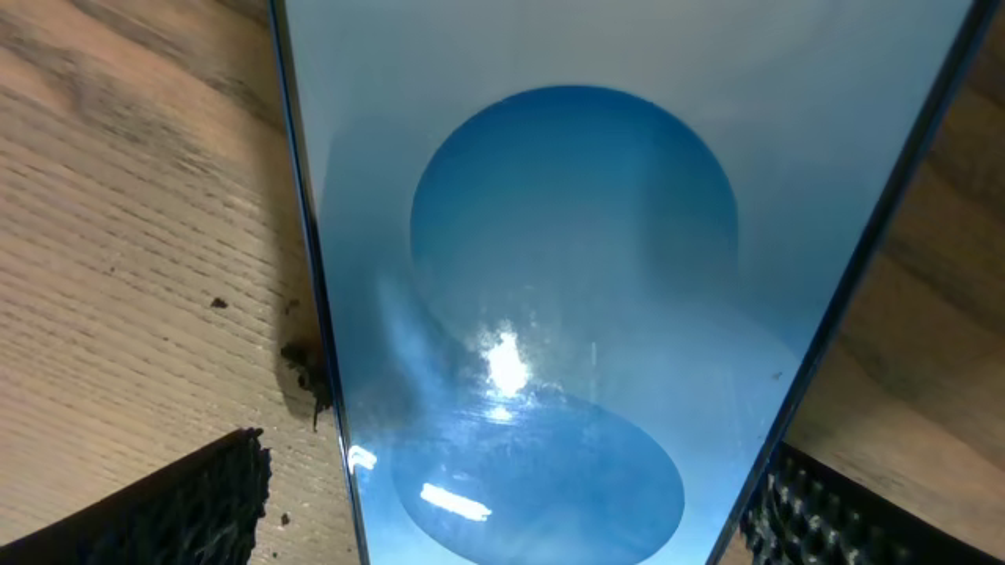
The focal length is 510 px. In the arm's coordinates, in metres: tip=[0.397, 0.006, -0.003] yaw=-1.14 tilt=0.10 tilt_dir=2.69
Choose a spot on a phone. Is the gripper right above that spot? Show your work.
Phone: pixel (602, 171)
Spot straight below the gripper: (501, 463)
Offset right in the picture ~ 0.012 m
Offset up in the picture ~ 0.057 m
Picture right, in the arm's axes = (cos(yaw), sin(yaw)) = (cos(-1.14), sin(-1.14)) = (0.418, -0.909)
Picture up, in the arm's axes = (-sin(yaw), cos(yaw)) = (0.909, 0.418)
Move = offset right * picture right + offset up * picture up = 0.012 * (0.418, -0.909) + 0.057 * (0.909, 0.418) = (0.057, 0.013) m
Target = tip + move = (0.397, 0.006) + (0.057, 0.013) = (0.454, 0.019) m
Distance to move = sqrt(0.057**2 + 0.013**2) = 0.058 m
Lined up (within 0.02 m)? 0.058 >= 0.02, so no
